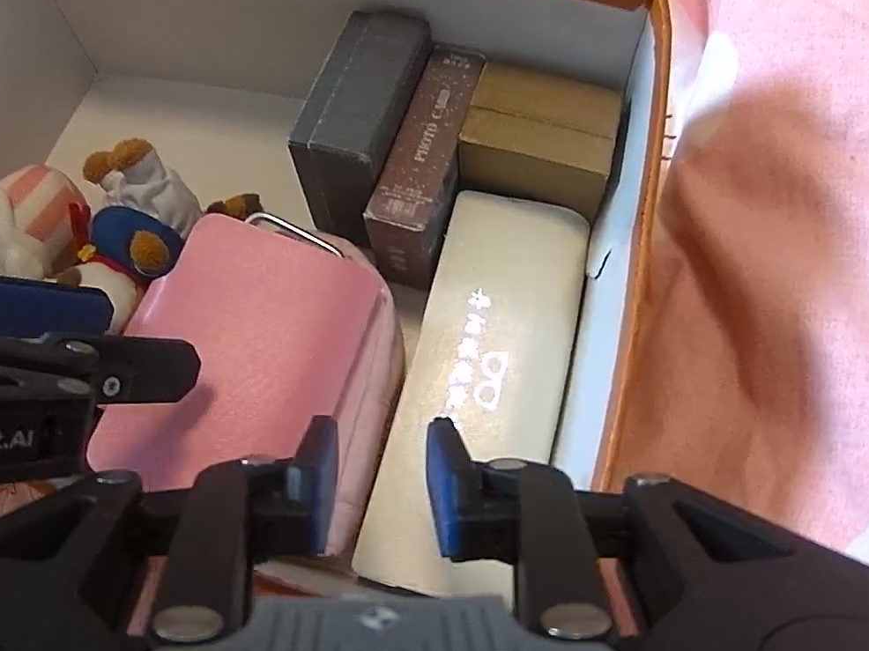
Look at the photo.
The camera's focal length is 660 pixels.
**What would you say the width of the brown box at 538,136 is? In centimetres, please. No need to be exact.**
6 centimetres

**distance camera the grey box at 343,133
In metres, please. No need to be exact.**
0.23 metres

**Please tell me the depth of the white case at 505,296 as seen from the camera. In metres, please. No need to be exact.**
0.25 metres

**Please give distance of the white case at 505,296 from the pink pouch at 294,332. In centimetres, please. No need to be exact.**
8 centimetres

